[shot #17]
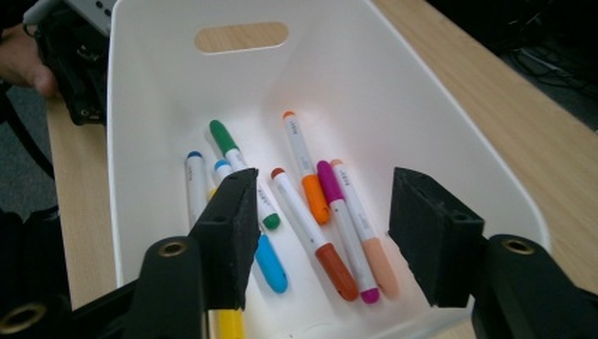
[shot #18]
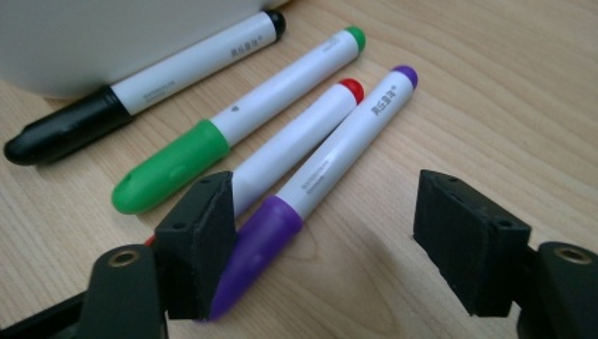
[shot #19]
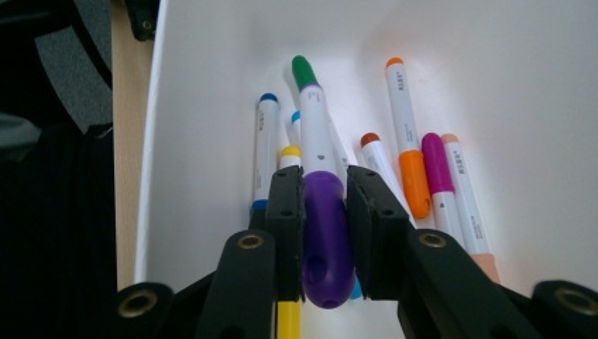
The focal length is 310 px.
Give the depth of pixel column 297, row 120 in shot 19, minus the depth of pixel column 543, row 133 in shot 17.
-151 millimeters.
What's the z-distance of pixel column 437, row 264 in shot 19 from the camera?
61 millimeters.
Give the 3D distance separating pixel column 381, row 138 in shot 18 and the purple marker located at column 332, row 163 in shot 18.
36 millimeters.
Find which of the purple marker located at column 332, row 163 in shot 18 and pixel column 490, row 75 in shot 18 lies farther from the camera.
Pixel column 490, row 75 in shot 18.
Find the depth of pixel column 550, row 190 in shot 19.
170 millimeters.
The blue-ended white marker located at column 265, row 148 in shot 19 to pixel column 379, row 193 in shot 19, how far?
137 millimeters.
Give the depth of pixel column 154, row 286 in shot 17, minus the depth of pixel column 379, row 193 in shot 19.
-28 millimeters.
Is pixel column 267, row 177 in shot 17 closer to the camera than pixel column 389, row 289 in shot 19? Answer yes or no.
No.
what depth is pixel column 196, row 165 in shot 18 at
121 millimeters.
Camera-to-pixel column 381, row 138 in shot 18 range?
140 millimeters.
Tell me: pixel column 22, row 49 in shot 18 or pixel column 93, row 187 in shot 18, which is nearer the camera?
Pixel column 22, row 49 in shot 18.
